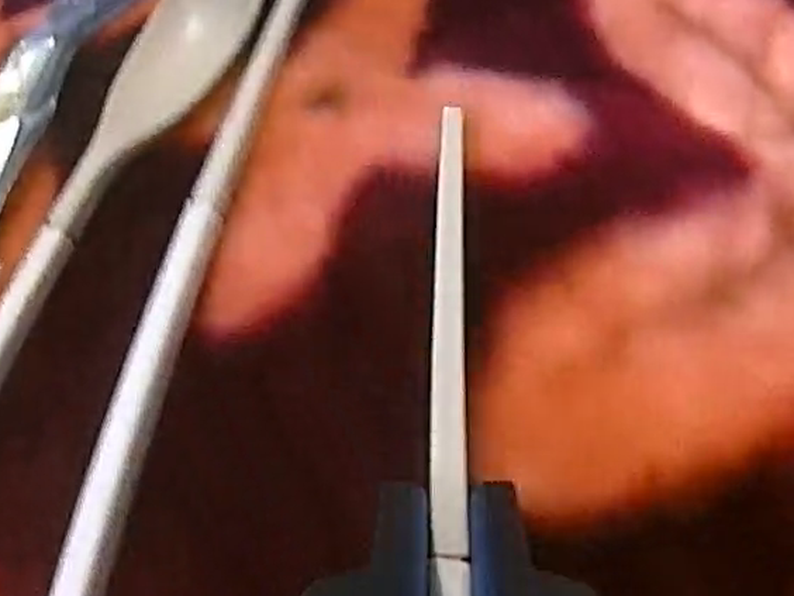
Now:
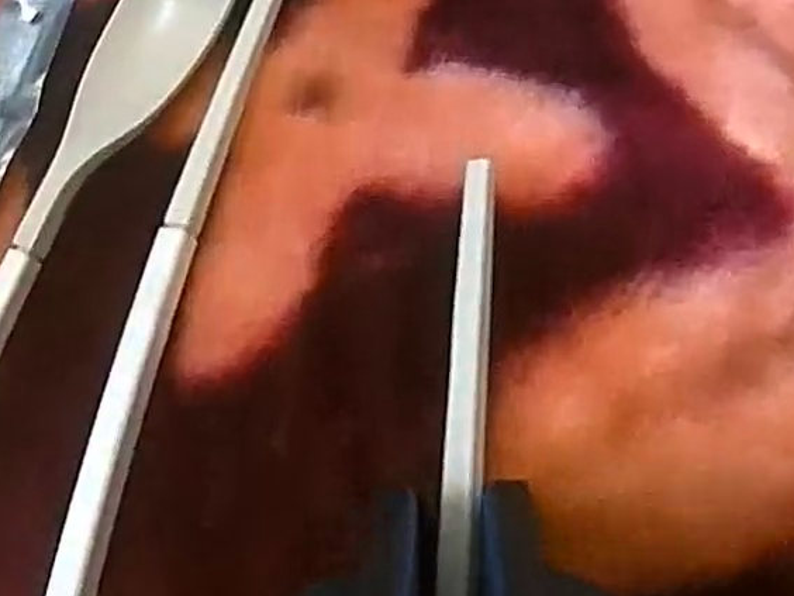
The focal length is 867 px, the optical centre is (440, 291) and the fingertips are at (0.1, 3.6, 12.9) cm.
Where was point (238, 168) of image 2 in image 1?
[258, 157]
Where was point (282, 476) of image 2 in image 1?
[301, 412]
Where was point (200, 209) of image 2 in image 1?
[225, 189]
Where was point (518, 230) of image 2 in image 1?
[512, 193]
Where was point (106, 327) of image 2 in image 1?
[130, 300]
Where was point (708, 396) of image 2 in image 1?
[692, 316]
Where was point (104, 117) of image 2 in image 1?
[136, 114]
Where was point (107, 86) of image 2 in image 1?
[138, 87]
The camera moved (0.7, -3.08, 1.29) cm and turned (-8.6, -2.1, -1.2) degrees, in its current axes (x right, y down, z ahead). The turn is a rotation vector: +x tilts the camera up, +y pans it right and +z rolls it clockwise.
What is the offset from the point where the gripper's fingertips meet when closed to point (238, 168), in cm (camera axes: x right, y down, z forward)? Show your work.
In image 1: (258, 157)
Lens distortion: small
Without the rotation = (258, 157) rotated by (8.6, 2.1, 1.2) degrees = (289, 17)
Parallax in y = 17 - 168 = -151 px
Pixels from centre = 17 - 291 = -274 px
Depth = (focal length * move down - pixels from centre * move ahead) / parallax = (867 * (-3.08) - (-274) * 1.29) / (-151) = (-2670.36 - (-353.46)) / (-151) = -2316.9 / (-151) = 15.3 cm
Right of the camera = (x - centre x) * depth / focal length = (238 - 440) * 15.3 / 867 = -3.6 cm
Down from the camera = (y - centre y) * depth / focal length = (168 - 291) * 15.3 / 867 = -2.2 cm
Offset = (right, down, depth) - fingertips = (-3.6, -2.2, 15.3) - (0.1, 3.6, 12.9) = (-3.7, -5.8, 2.4) cm
Between the fingers? no
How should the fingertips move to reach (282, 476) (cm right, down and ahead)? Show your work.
In image 1: (301, 412)
Lens distortion: small
Without the rotation = (301, 412) rotated by (8.6, 2.1, 1.2) degrees = (333, 278)
Parallax in y = 278 - 476 = -198 px
Pixels from centre = 278 - 291 = -13 px
Depth = (focal length * move down - pixels from centre * move ahead) / parallax = (867 * (-3.08) - (-13) * 1.29) / (-198) = (-2670.36 - (-16.77)) / (-198) = -2653.59 / (-198) = 13.4 cm
Right of the camera = (x - centre x) * depth / focal length = (282 - 440) * 13.4 / 867 = -2.4 cm
Down from the camera = (y - centre y) * depth / focal length = (476 - 291) * 13.4 / 867 = 2.9 cm
Offset = (right, down, depth) - fingertips = (-2.4, 2.9, 13.4) - (0.1, 3.6, 12.9) = (-2.5, -0.7, 0.5) cm
Between the fingers? maybe
